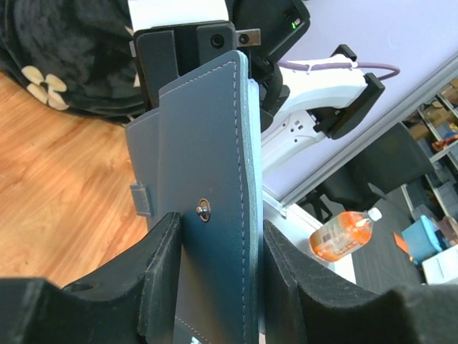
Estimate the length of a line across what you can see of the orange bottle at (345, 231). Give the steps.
Real size ≈ 10.1 cm
Opposite edges: (336, 216), (357, 249)
Size in the image = √((357 − 336)² + (249 − 216)²) = 39 px
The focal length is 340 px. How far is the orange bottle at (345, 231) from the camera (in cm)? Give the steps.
Distance from the camera = focal length × real size ÷ size in the image = 340 × 10.1 ÷ 39 = 88.1 cm
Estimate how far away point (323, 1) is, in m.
0.69
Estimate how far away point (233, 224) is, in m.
0.12
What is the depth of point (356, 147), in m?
0.87
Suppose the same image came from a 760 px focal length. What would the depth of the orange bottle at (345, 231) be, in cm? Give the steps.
Distance from the camera = focal length × real size ÷ size in the image = 760 × 10.1 ÷ 39 = 196.8 cm
